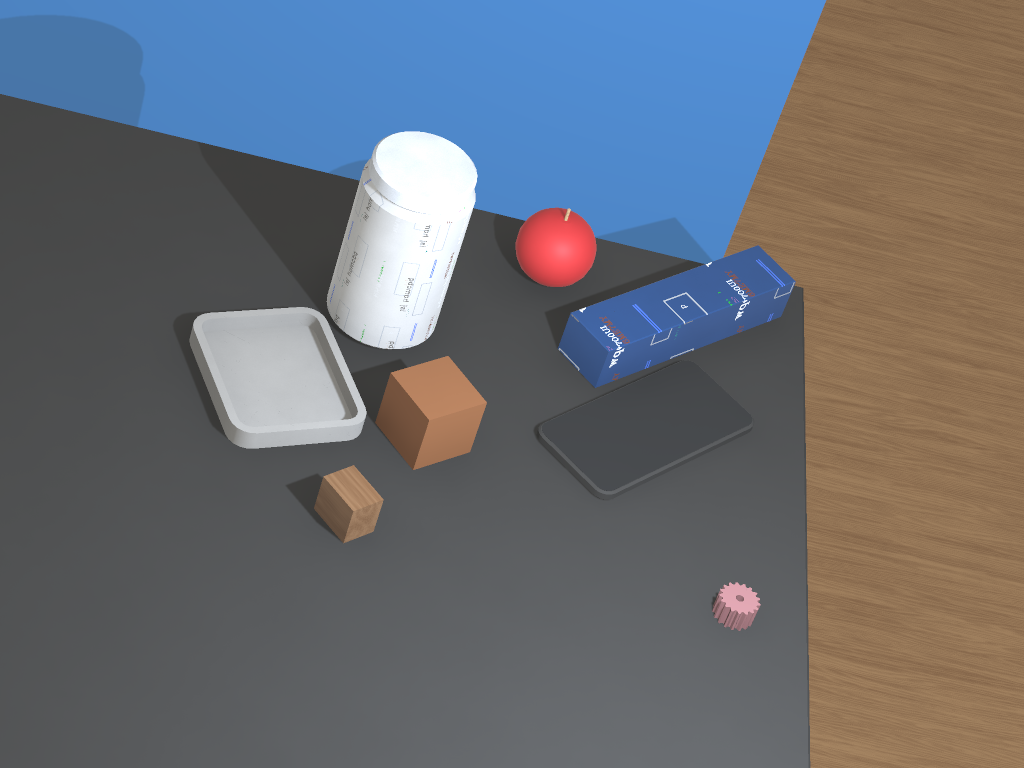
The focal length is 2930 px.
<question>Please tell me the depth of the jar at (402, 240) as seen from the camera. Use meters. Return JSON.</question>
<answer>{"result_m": 2.02}</answer>
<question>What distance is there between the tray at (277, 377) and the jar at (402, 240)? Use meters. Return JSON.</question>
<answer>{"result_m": 0.13}</answer>
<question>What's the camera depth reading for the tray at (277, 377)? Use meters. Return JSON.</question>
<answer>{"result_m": 2.04}</answer>
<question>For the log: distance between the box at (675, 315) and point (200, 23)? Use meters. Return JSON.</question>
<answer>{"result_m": 0.62}</answer>
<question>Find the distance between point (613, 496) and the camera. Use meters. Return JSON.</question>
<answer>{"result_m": 2.04}</answer>
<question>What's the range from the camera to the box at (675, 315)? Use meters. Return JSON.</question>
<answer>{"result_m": 2.14}</answer>
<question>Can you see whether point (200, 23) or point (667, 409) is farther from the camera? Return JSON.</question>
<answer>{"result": "point (200, 23)"}</answer>
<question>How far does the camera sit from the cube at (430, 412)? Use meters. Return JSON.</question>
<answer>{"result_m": 1.99}</answer>
